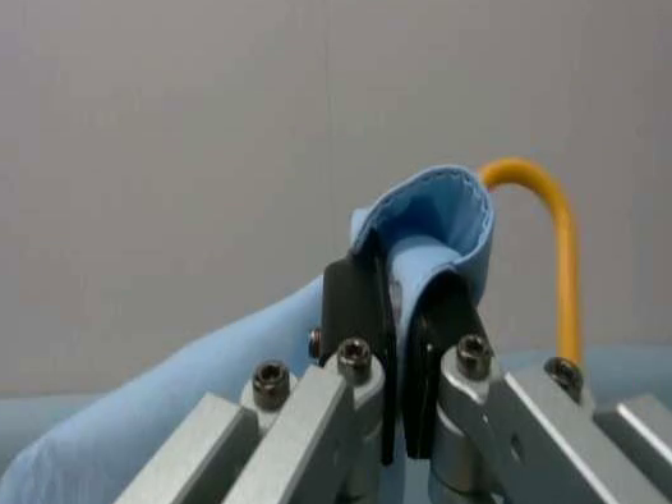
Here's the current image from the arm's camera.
depth reading for pixel <630, 282>	0.709 metres
spatial distance pixel <93, 63> to pixel <592, 85>	0.837 metres
more remote of pixel <592, 85> and pixel <41, 420>	pixel <592, 85>
camera range to pixel <32, 32>	0.653 metres
estimated depth of pixel <23, 49>	0.652 metres
pixel <240, 146> depth (from camera)	0.672 metres
spatial distance pixel <240, 146> to pixel <32, 32>	0.349 metres
